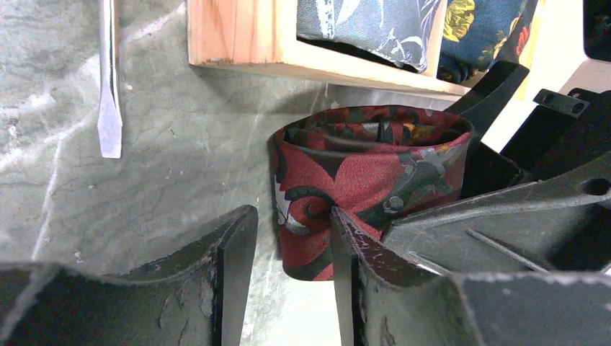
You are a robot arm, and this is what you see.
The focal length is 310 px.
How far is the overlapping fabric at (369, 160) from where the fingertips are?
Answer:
Roughly 46mm.
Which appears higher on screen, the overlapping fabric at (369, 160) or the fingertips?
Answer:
The overlapping fabric at (369, 160).
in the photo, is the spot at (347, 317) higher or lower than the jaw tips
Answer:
Lower.
